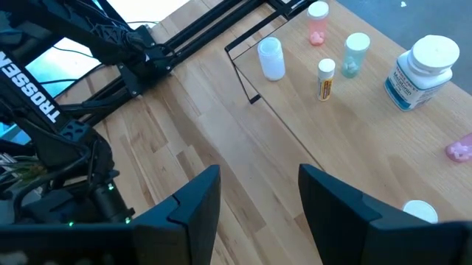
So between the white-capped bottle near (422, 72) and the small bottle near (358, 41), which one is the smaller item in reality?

The small bottle.

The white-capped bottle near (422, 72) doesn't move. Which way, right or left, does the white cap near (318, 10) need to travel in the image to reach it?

Right.

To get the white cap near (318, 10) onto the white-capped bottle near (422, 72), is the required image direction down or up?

Down.

